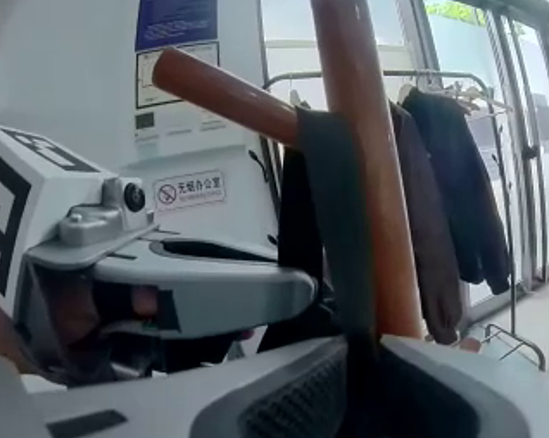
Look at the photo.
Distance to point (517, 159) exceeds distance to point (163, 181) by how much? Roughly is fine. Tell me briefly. Behind point (163, 181), at a greater camera distance, sits point (517, 159), by 350 millimetres.
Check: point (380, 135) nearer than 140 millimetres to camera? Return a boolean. true
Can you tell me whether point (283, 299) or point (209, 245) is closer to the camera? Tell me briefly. Of point (283, 299) and point (209, 245), the shallower in depth is point (283, 299).
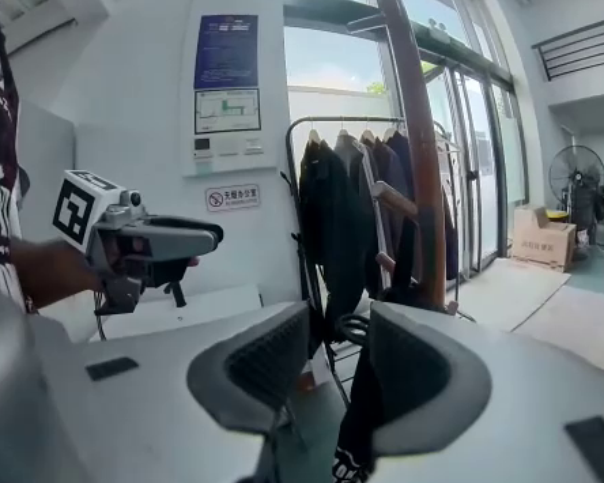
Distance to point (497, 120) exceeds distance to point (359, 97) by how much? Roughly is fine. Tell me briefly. Behind point (359, 97), at a greater camera distance, sits point (497, 120), by 293 millimetres.
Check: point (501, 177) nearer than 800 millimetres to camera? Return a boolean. false
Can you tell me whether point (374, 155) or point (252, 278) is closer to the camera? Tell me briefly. Of point (374, 155) and point (252, 278), the shallower in depth is point (374, 155).
